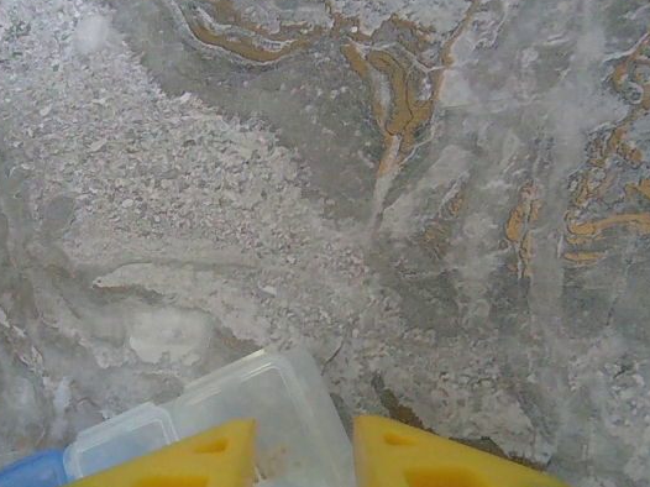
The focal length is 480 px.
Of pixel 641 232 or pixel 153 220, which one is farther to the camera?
pixel 153 220

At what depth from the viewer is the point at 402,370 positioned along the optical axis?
11.1cm

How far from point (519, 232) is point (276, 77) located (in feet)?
0.23

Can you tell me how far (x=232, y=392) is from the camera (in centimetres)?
11.8

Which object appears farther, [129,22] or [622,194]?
[129,22]

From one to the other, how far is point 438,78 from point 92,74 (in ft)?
0.32

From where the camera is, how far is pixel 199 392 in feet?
0.40

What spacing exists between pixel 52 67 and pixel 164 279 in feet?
0.25

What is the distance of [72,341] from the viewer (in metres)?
0.13

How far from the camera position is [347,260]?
0.12 metres

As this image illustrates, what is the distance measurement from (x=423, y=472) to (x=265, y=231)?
7.0cm

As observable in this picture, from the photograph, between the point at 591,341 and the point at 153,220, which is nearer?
the point at 591,341

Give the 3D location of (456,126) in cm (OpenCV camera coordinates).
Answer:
(3.0, -2.7, 11.4)

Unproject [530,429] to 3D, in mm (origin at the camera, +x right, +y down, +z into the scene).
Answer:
(44, 40, 103)

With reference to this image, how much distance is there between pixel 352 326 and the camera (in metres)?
0.11

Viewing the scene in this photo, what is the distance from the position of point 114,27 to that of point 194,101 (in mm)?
37

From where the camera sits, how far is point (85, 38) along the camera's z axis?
0.14m

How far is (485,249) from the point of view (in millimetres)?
110

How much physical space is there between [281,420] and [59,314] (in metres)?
0.07

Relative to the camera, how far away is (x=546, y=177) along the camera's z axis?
10.9 cm

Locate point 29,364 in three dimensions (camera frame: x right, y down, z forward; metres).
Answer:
(-0.085, 0.035, 0.133)
